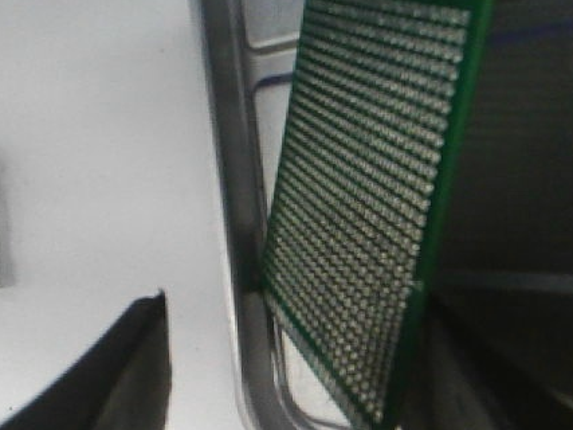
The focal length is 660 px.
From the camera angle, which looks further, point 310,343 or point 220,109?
point 220,109

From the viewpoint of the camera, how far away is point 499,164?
0.122 metres

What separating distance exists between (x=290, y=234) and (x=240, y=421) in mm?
64

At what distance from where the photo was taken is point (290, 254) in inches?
5.74

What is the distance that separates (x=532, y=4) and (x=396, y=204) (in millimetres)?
43

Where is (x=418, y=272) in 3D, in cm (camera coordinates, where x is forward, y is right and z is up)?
(10.4, 2.0, -0.9)

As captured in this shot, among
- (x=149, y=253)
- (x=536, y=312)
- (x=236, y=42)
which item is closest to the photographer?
(x=536, y=312)

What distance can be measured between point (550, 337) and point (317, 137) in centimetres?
5.7

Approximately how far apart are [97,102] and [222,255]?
0.235 feet

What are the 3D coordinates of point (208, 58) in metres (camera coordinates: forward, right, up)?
(0.155, -0.019, 0.037)

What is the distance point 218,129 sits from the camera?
0.159 m

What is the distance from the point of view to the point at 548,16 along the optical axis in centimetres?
11.3

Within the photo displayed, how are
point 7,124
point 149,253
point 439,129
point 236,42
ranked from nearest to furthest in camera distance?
point 439,129
point 236,42
point 149,253
point 7,124

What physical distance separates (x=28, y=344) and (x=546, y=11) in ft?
0.694

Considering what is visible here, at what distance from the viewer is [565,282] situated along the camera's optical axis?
12.0 centimetres

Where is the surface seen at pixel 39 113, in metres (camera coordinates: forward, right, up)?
(0.221, -0.084, 0.034)

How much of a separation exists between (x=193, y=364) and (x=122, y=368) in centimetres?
10.4

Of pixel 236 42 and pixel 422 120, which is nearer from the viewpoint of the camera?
pixel 422 120

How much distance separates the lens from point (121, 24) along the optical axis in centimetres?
18.7

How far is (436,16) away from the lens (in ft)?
0.320

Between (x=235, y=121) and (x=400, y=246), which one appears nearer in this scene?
(x=400, y=246)

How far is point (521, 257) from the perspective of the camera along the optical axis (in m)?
0.124

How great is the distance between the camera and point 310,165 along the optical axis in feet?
0.448
